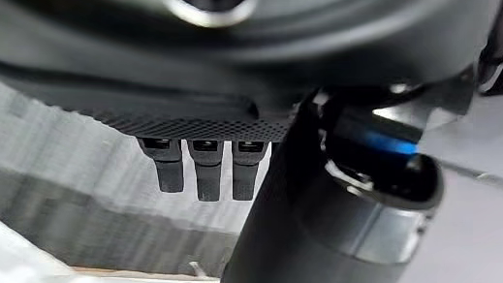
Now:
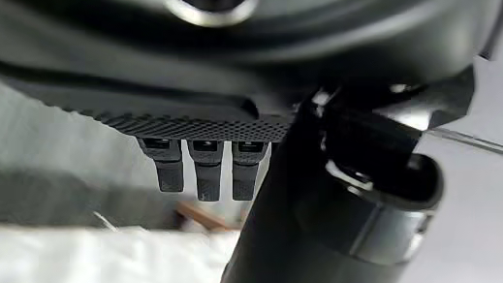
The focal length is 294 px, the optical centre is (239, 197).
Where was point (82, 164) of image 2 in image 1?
[173, 203]
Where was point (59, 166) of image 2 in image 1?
[155, 204]
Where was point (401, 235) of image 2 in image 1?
on the gripper
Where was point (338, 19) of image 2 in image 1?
on the gripper
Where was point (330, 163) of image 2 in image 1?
on the gripper
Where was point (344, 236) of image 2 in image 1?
on the gripper
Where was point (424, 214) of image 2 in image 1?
on the gripper
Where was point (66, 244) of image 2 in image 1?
out of view
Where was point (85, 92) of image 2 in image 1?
on the gripper
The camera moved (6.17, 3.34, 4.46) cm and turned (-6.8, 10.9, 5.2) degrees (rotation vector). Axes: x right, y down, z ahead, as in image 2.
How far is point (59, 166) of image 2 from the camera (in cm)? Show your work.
Match in image 1: (155, 204)
Lens distortion: small
Corrected for the turn = (155, 204) rotated by (6.8, -10.9, -5.2) degrees = (89, 179)
Shift in x = 89 - 59 = 30 px
Pixels from centre = 89 - 239 = -150 px
Depth = (focal length · move right - pixels from centre · move ahead) / shift = (294 · 6.17 - (-150) · 4.46) / 30 = (1813.98 - (-669)) / 30 = 2482.98 / 30 = 82.8 cm
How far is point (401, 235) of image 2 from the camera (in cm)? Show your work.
Match in image 1: it moves with the camera, so can't triangulate
Estimated depth ≈ 5.3 cm
